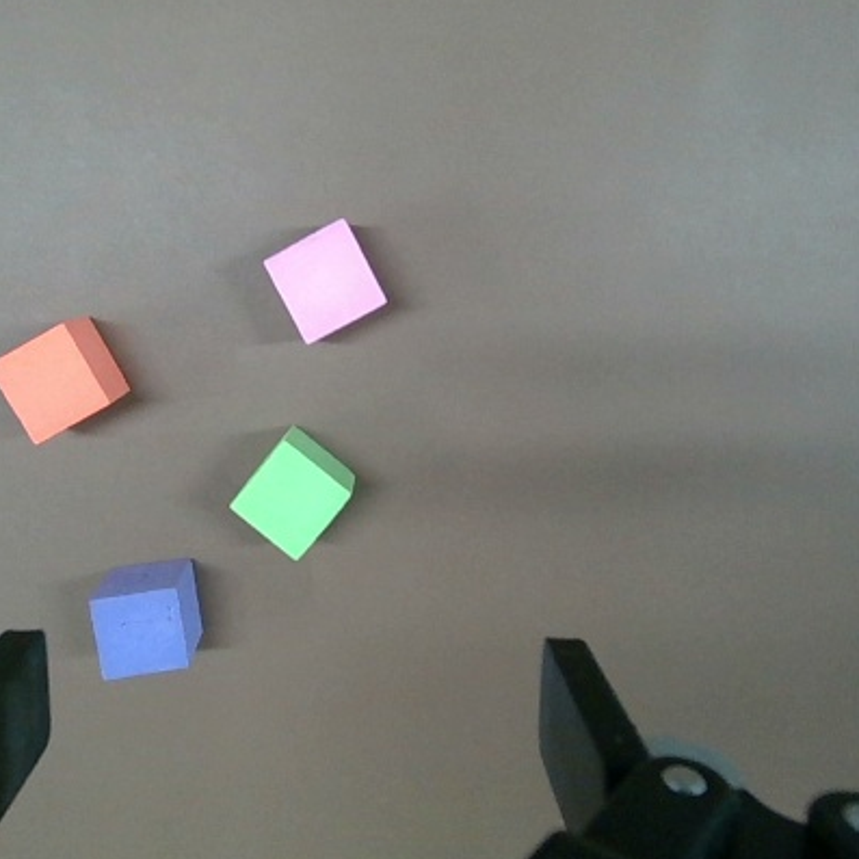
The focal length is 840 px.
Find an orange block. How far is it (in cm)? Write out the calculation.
Position in the image: (61, 377)
Edges: (11, 406), (109, 350)
Apparent size = √((109 - 11)² + (406 - 350)²) = 113 px
Actual size ≈ 7.5 cm
Depth = focal length × actual size / apparent size = 840 × 7.5 / 113 = 55.8 cm
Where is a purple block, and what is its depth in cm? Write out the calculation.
Position in the image: (148, 619)
Edges: (138, 566), (153, 671)
Apparent size = √((153 - 138)² + (671 - 566)²) = 106 px
Actual size ≈ 7.5 cm
Depth = focal length × actual size / apparent size = 840 × 7.5 / 106 = 59.4 cm
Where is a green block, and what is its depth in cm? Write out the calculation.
Position in the image: (301, 485)
Edges: (260, 465), (329, 520)
Apparent size = √((329 - 260)² + (520 - 465)²) = 88 px
Actual size ≈ 6.0 cm
Depth = focal length × actual size / apparent size = 840 × 6.0 / 88 = 57.3 cm
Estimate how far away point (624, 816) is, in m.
0.098
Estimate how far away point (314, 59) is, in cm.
59.1
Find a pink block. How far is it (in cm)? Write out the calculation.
Position in the image: (325, 280)
Edges: (304, 239), (348, 324)
Apparent size = √((348 - 304)² + (324 - 239)²) = 96 px
Actual size ≈ 6.2 cm
Depth = focal length × actual size / apparent size = 840 × 6.2 / 96 = 54.2 cm
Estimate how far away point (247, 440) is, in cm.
62.4
